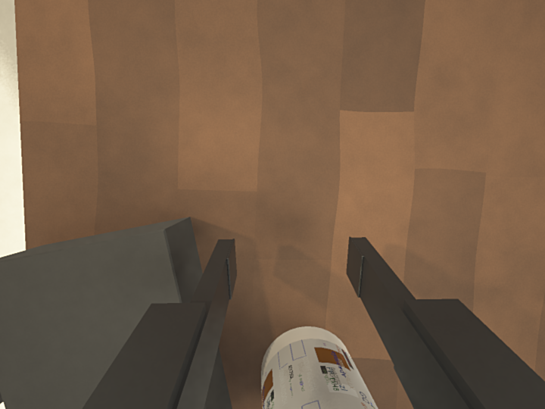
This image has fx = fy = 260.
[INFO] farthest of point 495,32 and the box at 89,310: Point 495,32.
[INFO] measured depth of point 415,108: 17.9 cm.
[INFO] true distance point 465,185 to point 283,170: 12.9 cm.
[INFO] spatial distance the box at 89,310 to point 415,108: 22.6 cm.
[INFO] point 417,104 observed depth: 17.9 cm.
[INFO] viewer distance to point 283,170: 17.8 cm.
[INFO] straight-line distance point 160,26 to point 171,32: 0.7 cm.
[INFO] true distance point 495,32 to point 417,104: 7.1 cm.
